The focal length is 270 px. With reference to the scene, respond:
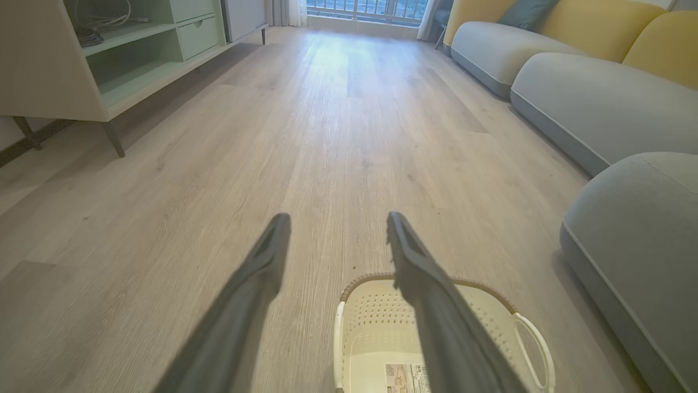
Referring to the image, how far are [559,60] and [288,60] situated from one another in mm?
1744

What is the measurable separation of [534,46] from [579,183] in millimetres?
1039

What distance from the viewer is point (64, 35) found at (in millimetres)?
622

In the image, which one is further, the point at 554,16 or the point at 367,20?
the point at 367,20

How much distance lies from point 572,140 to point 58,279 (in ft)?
5.954

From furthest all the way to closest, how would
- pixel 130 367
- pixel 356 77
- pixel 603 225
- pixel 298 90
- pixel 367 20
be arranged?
pixel 367 20 → pixel 356 77 → pixel 298 90 → pixel 603 225 → pixel 130 367

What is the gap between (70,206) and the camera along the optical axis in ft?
2.418

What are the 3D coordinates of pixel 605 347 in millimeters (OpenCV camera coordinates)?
(564, 346, 543)

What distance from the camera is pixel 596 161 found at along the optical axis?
1.035m

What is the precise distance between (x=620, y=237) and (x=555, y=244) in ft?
0.883

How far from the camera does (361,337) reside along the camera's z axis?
20.04 inches

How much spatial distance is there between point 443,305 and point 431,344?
0.41 inches

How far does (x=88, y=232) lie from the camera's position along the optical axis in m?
0.675

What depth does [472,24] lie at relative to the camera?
233.6cm

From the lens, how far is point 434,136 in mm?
1279

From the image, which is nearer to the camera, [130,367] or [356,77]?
[130,367]

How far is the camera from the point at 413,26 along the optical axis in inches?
140.59

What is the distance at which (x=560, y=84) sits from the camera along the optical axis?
1.257m

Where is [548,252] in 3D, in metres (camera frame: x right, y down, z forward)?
(0.582, 0.185, 0.748)

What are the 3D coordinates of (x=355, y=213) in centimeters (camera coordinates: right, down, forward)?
(2.7, 7.7, 81.0)

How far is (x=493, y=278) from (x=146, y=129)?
1.373m

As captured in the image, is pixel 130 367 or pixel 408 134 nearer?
pixel 130 367

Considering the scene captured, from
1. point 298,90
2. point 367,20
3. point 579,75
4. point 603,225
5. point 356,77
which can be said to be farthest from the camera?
point 367,20
